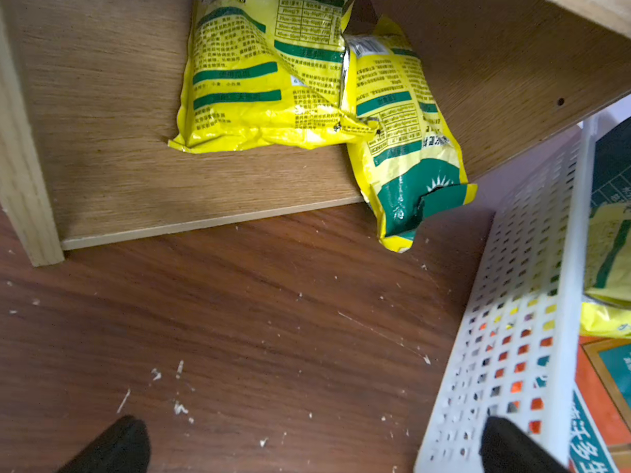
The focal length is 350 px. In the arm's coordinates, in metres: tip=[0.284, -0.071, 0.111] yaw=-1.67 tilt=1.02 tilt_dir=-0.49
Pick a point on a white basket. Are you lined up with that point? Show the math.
White basket: at (513, 357)
Going straight down, the gripper lands at: (206, 403)
Offset right in the image ≈ 0.136 m
Offset up in the image ≈ 0.019 m
Image right, in the arm's axes = (cos(yaw), sin(yaw)) = (cos(-1.67), sin(-1.67)) = (-0.099, -0.995)
Image up, in the arm's axes = (-sin(yaw), cos(yaw)) = (0.995, -0.099)
Move = offset right × image right + offset up × image up = 0.136 × (-0.099, -0.995) + 0.019 × (0.995, -0.099) = (0.005, -0.137) m
Target = tip + move = (0.284, -0.071) + (0.005, -0.137) = (0.289, -0.208) m
Distance to move = √(0.005² + (-0.137)²) = 0.137 m
Lined up (within 0.02 m)? 0.137 ≥ 0.02, so no
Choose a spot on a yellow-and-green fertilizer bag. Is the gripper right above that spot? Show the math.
Yellow-and-green fertilizer bag: at (410, 174)
Going straight down, the gripper lands at: (206, 403)
Offset right in the image ≈ 0.108 m
Offset up in the image ≈ 0.127 m
Image right, in the arm's axes = (cos(yaw), sin(yaw)) = (cos(-1.67), sin(-1.67)) = (-0.099, -0.995)
Image up, in the arm's axes = (-sin(yaw), cos(yaw)) = (0.995, -0.099)
Move = offset right × image right + offset up × image up = 0.108 × (-0.099, -0.995) + 0.127 × (0.995, -0.099) = (0.116, -0.120) m
Target = tip + move = (0.284, -0.071) + (0.116, -0.120) = (0.400, -0.191) m
Distance to move = √(0.116² + (-0.120)²) = 0.167 m
Lined up (within 0.02 m)? 0.167 ≥ 0.02, so no
